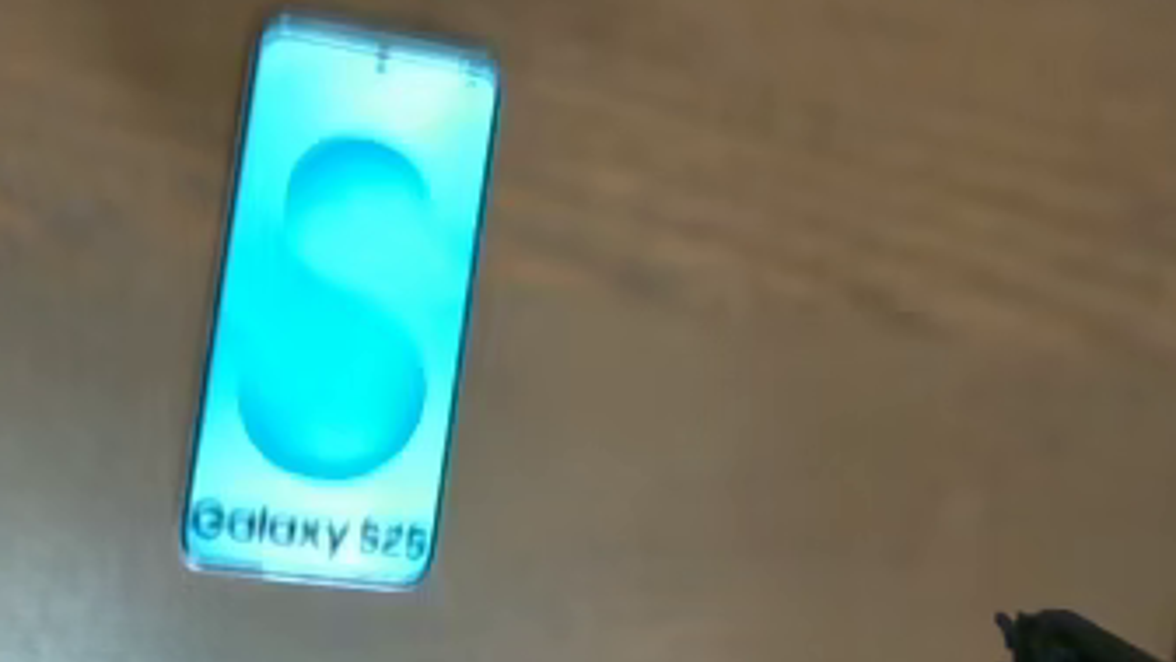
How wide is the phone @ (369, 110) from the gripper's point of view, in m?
around 0.069 meters
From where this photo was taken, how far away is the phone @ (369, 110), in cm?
around 31.1 centimeters
